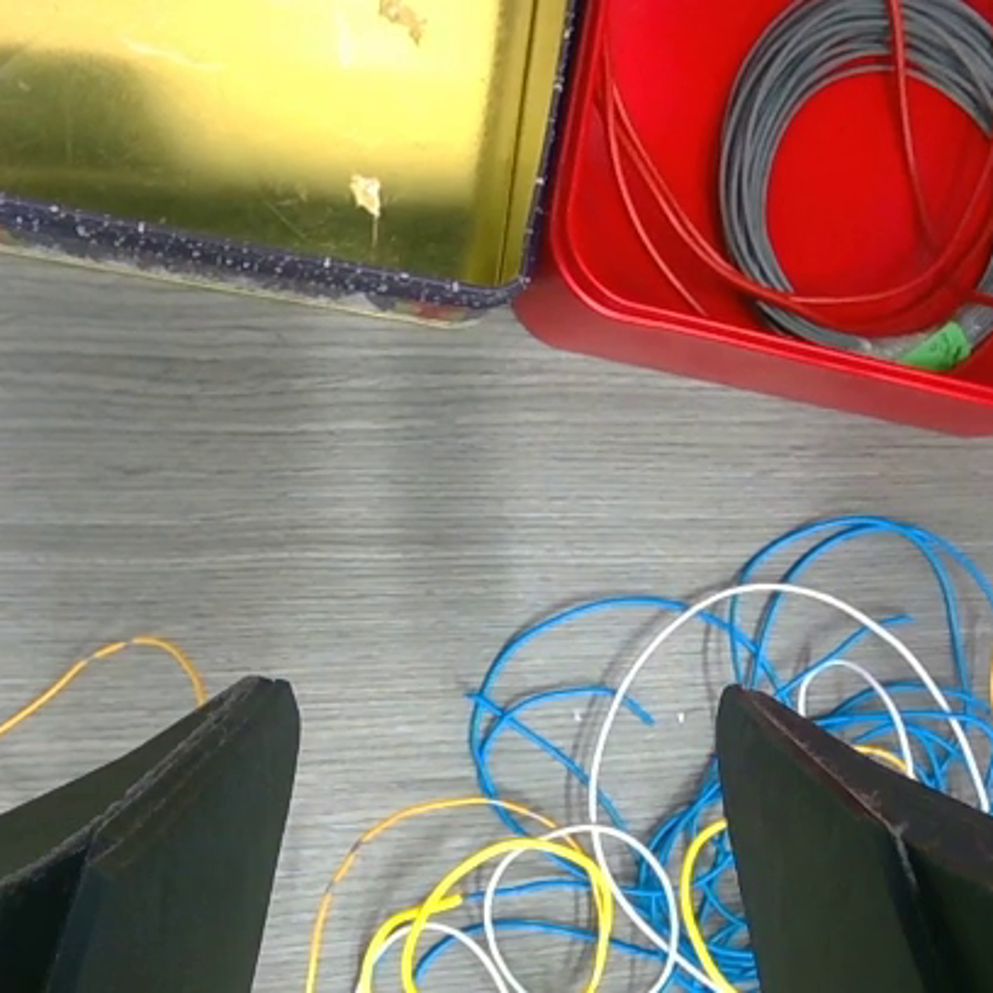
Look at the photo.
Operator: Give me the side offset to the grey coil @ column 758, row 183, measured from the fingertips. In millimetres, please. No need to be exact. Positive means right.
Robot: +74
Operator: Which way to the gold tin @ column 183, row 122 from the tool tip, left or right?
Robot: left
Operator: how far away is the grey coil @ column 758, row 183 from the camera in this shot
In millimetres, please. No need to be exact.
Robot: 282
Operator: Estimate how far from the lens the gold tin @ column 183, row 122 is. In millimetres, please. No need to be exact.
Robot: 248
